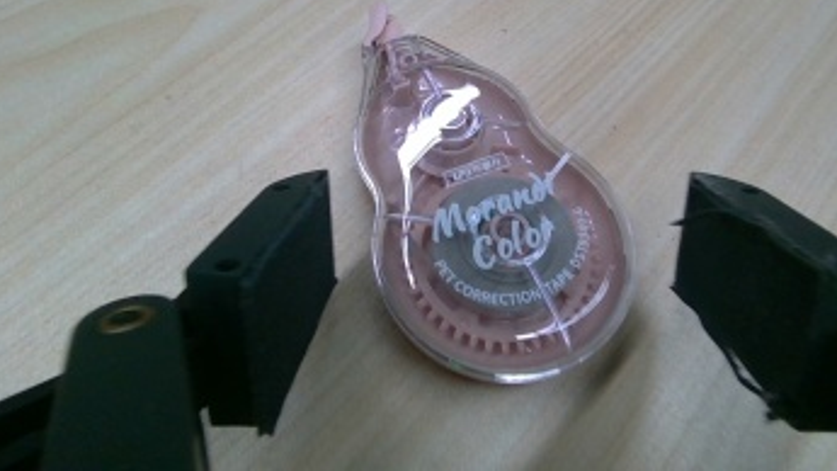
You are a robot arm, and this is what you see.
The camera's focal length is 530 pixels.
Operator: So how long's the pink correction tape dispenser? Roughly is fine. Don't use digits.
Robot: Seventy-one millimetres.
Operator: Tell me how far into the scene the pink correction tape dispenser sits, measured from the camera. Roughly is fine. Don't use digits.
Robot: One hundred millimetres.
Operator: How wide is the pink correction tape dispenser, so I know how far to open the claw? Roughly is fine. Don't use digits.
Robot: Forty-eight millimetres.
